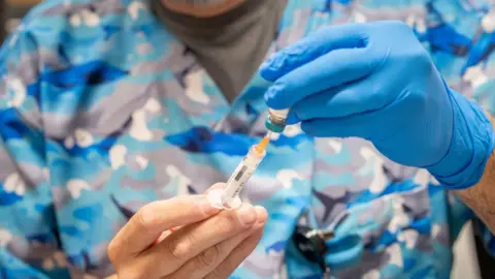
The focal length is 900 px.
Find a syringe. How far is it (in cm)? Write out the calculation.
Location: (243, 174)
Opposite edges: (223, 206), (269, 132)
Size in the image = √((269 - 223)² + (206 - 132)²) = 87 px
Actual size ≈ 7.0 cm
Depth = focal length · actual size / size in the image = 900 · 7.0 / 87 = 72.4 cm
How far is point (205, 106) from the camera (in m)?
0.913
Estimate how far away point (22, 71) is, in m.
0.936
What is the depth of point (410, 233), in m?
0.871
